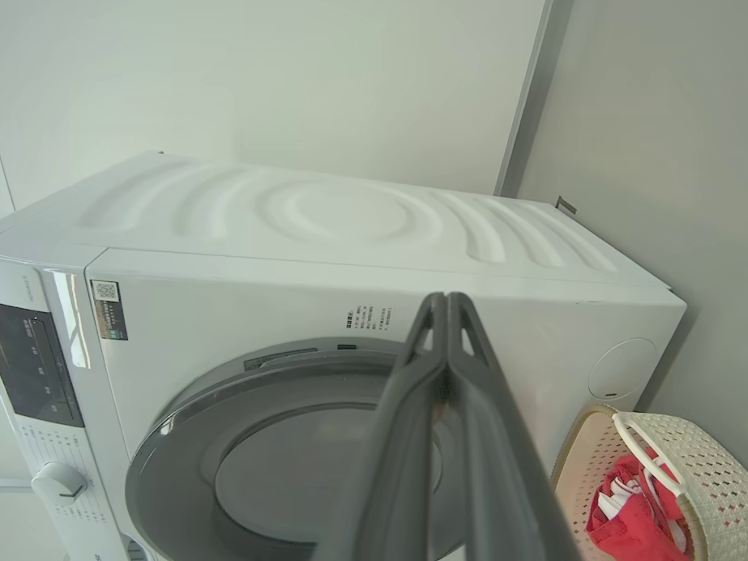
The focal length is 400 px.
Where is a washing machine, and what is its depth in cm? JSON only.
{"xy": [196, 292], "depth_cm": 35.1}
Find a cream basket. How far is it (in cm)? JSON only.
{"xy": [722, 498], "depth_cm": 37.4}
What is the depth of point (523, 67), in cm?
83.2
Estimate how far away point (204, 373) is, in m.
0.39
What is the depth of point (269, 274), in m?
0.38
